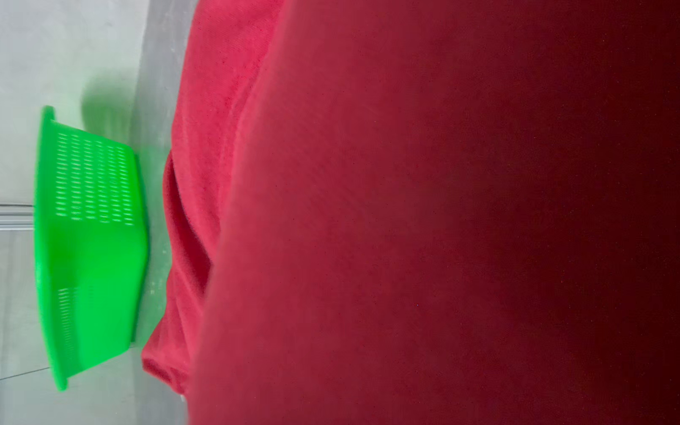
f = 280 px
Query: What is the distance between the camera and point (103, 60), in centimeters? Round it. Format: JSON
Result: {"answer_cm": 38}
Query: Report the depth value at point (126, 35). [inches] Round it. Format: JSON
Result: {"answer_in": 14}
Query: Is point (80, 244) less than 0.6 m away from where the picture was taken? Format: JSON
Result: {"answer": true}
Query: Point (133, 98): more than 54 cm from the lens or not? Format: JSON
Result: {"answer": false}
